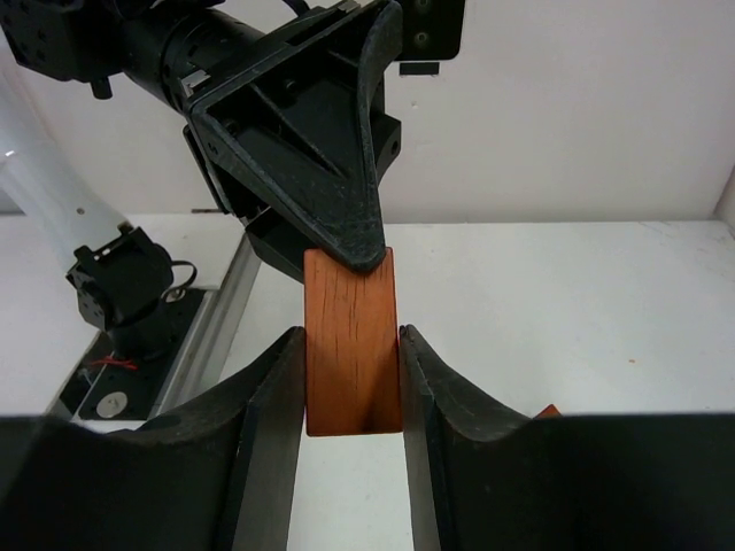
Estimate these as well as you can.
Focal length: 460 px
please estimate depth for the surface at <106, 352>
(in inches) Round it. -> Around 21 in.
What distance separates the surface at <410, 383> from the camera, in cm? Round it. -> Around 11 cm.
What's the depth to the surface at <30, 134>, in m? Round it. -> Around 0.40 m.
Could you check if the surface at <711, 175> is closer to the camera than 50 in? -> Yes.
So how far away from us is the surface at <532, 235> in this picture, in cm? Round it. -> Around 67 cm.
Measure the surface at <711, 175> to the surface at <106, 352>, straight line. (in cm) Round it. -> Around 86 cm.
